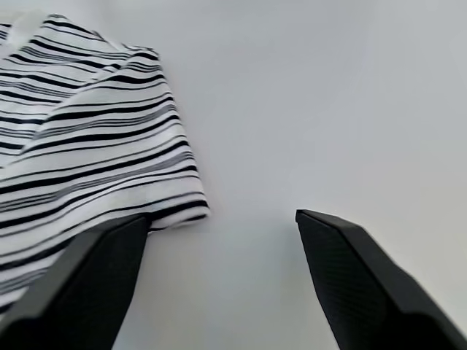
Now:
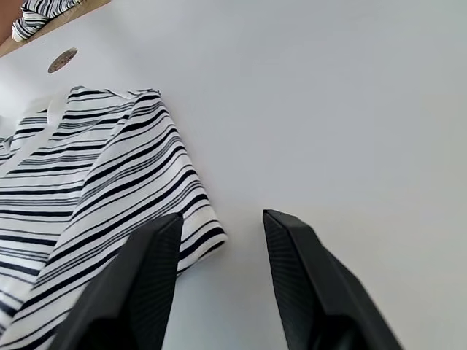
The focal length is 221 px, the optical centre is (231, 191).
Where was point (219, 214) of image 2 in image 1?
[211, 195]
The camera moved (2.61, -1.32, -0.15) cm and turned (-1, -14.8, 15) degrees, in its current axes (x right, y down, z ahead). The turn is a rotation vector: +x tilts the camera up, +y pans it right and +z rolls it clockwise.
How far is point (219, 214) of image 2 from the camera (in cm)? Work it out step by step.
Match in image 1: (211, 195)
Lens distortion: small
Corrected for the turn = (211, 195) rotated by (1, 14.8, -15) degrees = (269, 189)
Parallax in x = 269 - 219 = 50 px
Pixels from centre = 269 - 231 = 38 px
Depth = (focal length * move right - pixels from centre * move ahead) / parallax = (221 * 2.61 - 38 * (-0.15)) / 50 = (576.81 - (-5.7)) / 50 = 582.51 / 50 = 11.7 cm
